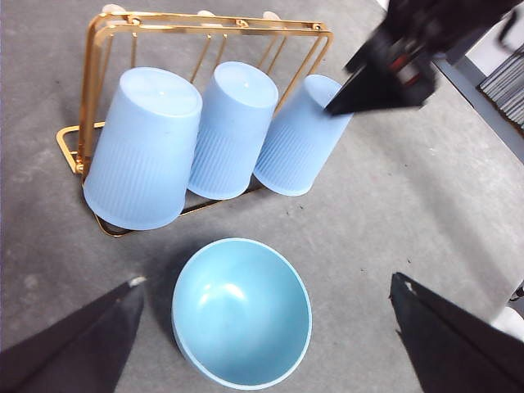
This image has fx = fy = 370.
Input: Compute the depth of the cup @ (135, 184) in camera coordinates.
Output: 28.1cm
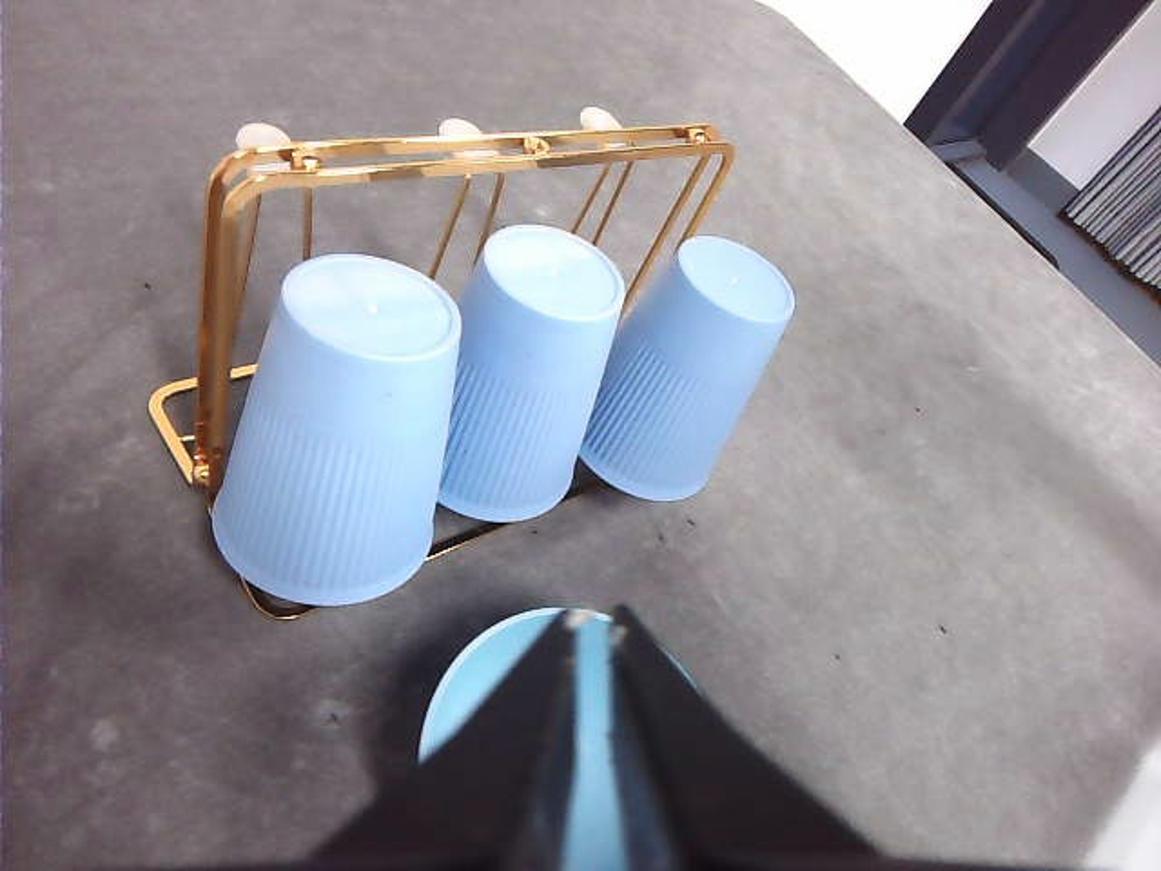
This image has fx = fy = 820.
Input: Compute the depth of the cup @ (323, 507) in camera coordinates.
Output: 28.3cm
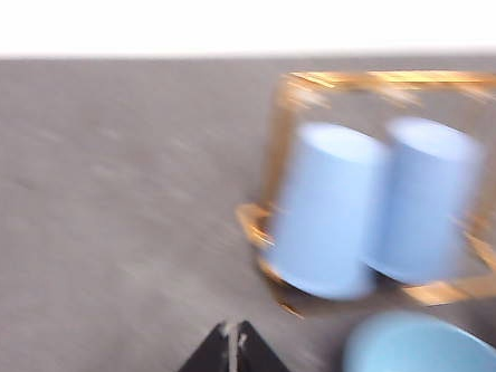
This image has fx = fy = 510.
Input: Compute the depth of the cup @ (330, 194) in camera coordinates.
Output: 35.7cm
